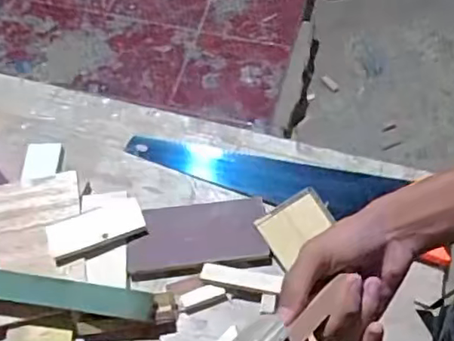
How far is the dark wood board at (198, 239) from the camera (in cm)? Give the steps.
Edges: (126, 260), (265, 243)
True size ≈ 19.5 cm
Size in the image = √((265 - 126)² + (260 - 243)²) = 140 px
Focal length ≈ 570 px
Distance = focal length · true size / size in the image = 570 · 19.5 / 140 = 79.4 cm
